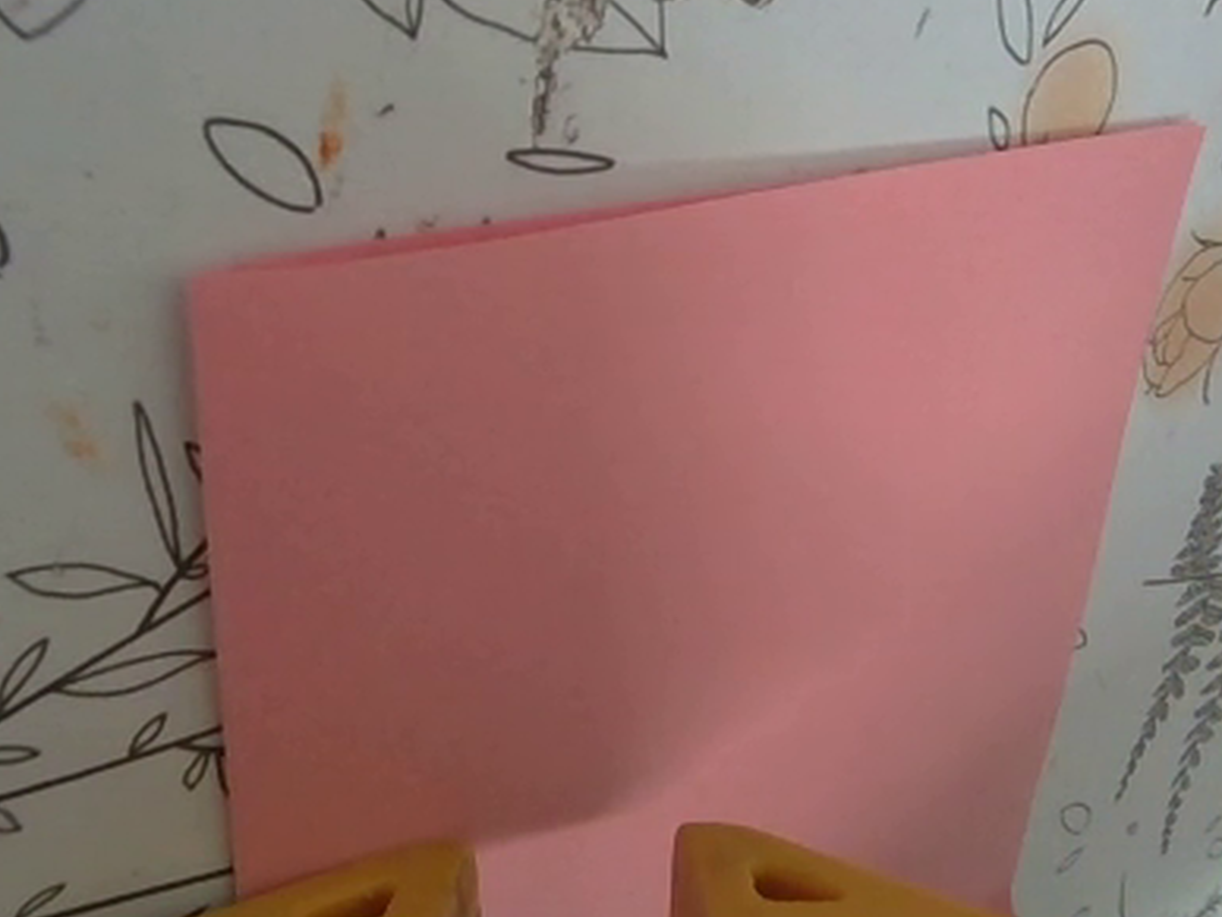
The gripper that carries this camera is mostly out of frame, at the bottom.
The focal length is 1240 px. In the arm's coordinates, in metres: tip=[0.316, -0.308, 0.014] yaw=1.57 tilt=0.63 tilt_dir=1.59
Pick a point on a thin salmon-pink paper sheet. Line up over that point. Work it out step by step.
Thin salmon-pink paper sheet: pixel (644, 521)
Spot straight below the gripper: (543, 865)
Error right in the image: about 0.009 m
Error up in the image: about 0.028 m
Image right, in the arm's axes = (cos(yaw), sin(yaw)) = (cos(1.57), sin(1.57)) = (0.001, 1.000)
Image up, in the arm's axes = (-sin(yaw), cos(yaw)) = (-1.000, 0.001)
Move = error right * image right + error up * image up = 0.009 * (0.001, 1.000) + 0.028 * (-1.000, 0.001) = (-0.028, 0.009) m
Goal = tip + move = (0.316, -0.308) + (-0.028, 0.009) = (0.288, -0.299) m
Distance to move = sqrt((-0.028)^2 + 0.009^2) = 0.029 m
Already lined up (within 0.02 m)? 0.029 >= 0.02, so no
